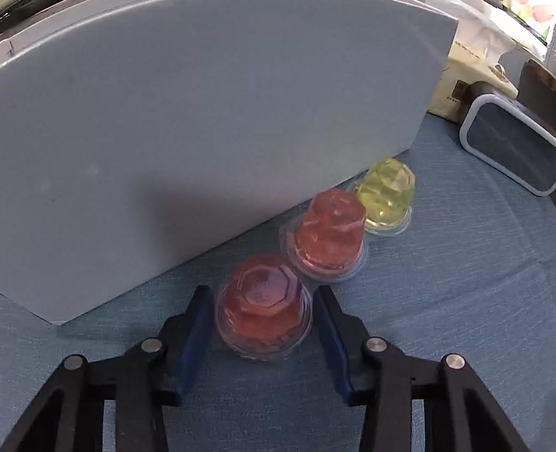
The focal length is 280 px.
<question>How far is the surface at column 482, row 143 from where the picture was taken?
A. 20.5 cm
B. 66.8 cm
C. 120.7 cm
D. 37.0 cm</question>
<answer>A</answer>
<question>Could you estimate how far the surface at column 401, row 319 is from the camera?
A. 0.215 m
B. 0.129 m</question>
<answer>B</answer>
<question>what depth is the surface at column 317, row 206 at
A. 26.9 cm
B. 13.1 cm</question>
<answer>B</answer>
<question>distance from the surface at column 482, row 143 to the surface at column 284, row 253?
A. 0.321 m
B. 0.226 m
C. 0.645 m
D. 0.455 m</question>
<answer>B</answer>
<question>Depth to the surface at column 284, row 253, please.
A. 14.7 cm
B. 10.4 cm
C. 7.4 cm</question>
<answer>A</answer>
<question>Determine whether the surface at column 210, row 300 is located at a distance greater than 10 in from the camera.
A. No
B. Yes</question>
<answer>A</answer>
